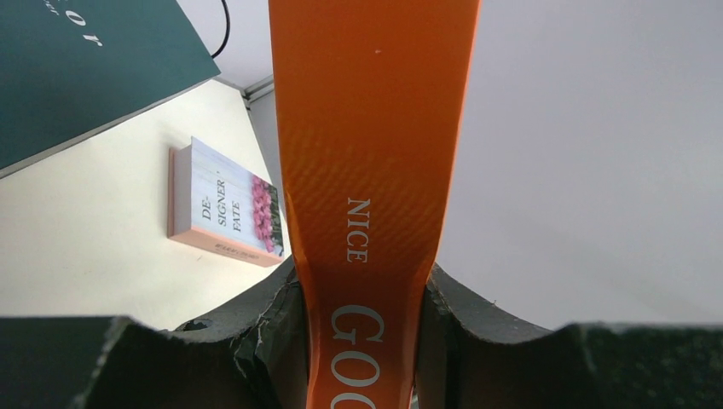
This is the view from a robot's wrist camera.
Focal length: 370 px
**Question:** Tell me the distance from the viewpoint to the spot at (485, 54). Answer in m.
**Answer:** 0.728 meters

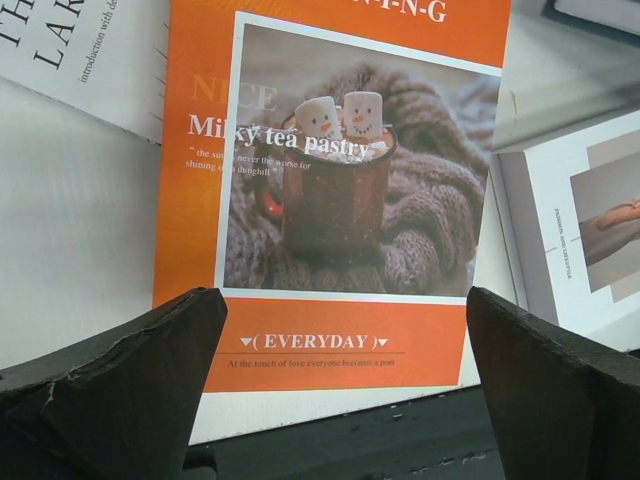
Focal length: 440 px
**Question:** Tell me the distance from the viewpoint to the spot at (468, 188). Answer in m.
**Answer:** 0.238 meters

